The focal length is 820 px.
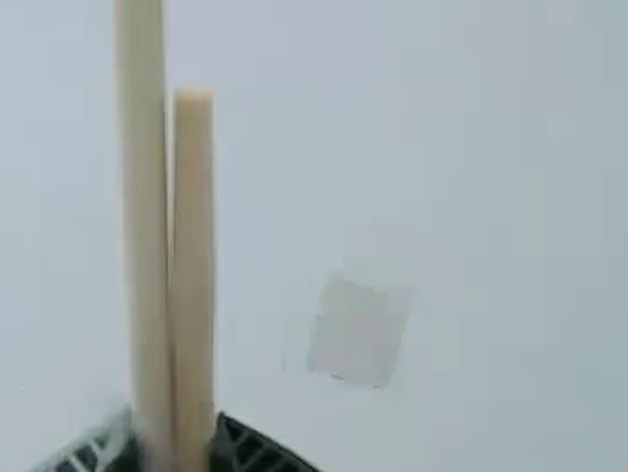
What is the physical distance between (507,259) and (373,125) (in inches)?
4.22

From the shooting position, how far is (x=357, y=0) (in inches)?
16.82

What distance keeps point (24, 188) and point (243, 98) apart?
0.388 ft

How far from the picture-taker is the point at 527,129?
1.504ft

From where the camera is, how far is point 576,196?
0.472m

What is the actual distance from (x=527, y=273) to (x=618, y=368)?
83 mm

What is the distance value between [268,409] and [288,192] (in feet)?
0.395

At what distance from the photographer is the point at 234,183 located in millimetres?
423

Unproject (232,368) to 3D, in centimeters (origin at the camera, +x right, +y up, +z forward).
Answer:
(-4.4, -7.2, 44.0)

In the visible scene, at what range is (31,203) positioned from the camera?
0.386 m

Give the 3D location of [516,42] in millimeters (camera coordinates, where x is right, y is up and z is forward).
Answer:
(103, 100, 449)

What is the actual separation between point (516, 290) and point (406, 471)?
12.0 centimetres

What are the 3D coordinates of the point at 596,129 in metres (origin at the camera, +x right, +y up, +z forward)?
(0.150, 0.056, 0.468)

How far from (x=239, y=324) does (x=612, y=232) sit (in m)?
0.214

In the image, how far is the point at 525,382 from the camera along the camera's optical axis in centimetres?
48.5

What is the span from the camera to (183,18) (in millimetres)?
403

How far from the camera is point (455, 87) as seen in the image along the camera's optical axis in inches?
17.58

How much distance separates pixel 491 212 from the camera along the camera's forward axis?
1.517 feet
